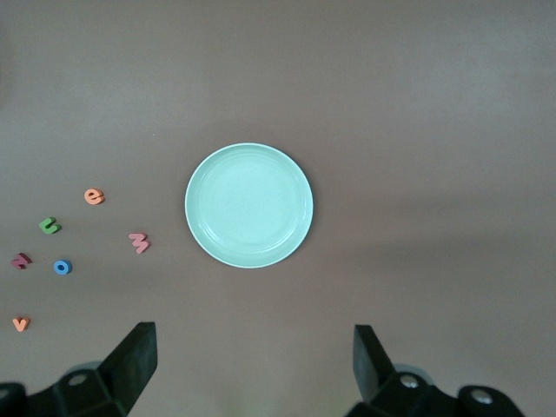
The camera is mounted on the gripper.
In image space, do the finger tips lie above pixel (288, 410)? Yes.
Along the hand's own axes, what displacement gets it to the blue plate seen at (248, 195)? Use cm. 3.7 cm left, 4.0 cm up and 38.3 cm forward to reach the blue plate.
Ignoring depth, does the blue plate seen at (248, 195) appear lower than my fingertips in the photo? No.
